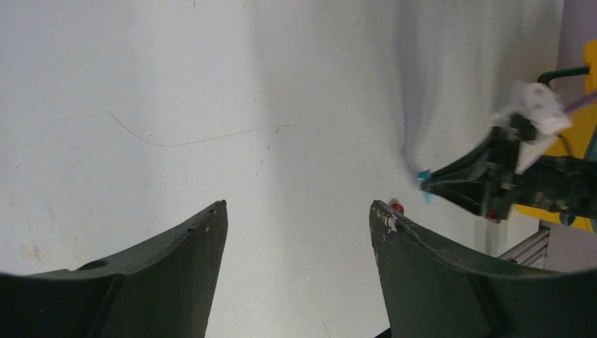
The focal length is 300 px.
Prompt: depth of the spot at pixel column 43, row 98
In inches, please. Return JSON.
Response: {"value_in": 7.7}

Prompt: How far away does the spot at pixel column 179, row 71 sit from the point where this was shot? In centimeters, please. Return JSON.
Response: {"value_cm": 24.0}

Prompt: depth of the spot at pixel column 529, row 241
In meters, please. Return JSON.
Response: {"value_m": 0.735}

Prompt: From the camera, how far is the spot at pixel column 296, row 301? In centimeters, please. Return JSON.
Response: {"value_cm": 34.1}

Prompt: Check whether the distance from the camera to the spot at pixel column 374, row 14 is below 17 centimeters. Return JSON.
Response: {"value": false}

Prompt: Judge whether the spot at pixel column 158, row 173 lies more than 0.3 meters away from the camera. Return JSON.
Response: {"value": false}

